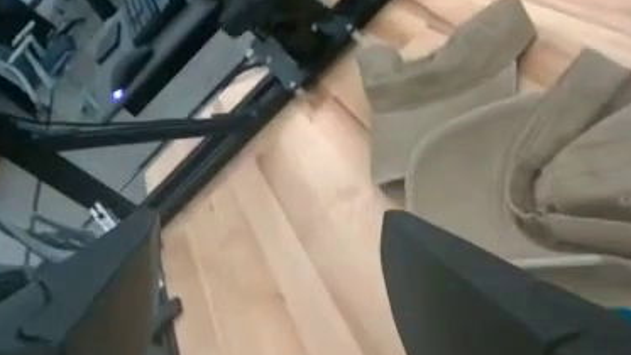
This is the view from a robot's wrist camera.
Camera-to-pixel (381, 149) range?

~572 mm

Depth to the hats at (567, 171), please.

~429 mm

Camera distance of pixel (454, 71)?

~533 mm

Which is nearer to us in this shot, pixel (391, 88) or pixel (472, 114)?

Pixel (472, 114)

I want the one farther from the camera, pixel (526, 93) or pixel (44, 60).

Pixel (44, 60)

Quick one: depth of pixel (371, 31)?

~753 mm

